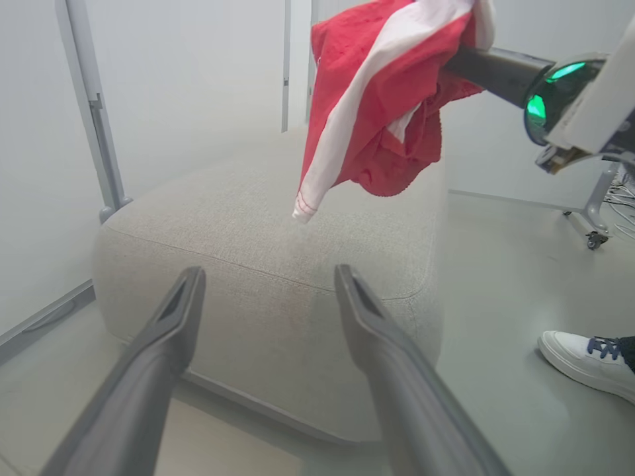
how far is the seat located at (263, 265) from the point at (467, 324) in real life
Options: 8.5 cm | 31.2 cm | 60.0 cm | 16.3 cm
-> 60.0 cm
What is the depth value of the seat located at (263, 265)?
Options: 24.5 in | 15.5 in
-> 15.5 in
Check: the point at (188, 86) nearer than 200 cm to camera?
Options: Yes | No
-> Yes
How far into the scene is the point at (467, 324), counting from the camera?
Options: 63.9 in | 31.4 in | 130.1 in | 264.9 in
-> 31.4 in
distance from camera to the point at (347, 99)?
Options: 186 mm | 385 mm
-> 186 mm
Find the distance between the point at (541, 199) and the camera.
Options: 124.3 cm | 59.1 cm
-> 124.3 cm
